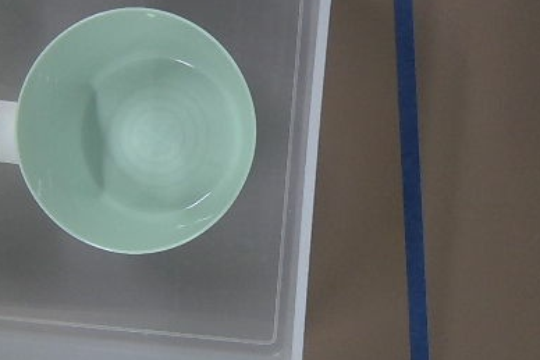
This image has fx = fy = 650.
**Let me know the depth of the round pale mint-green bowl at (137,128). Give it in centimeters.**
36 cm

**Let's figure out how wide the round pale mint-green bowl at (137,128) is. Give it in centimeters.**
12 cm

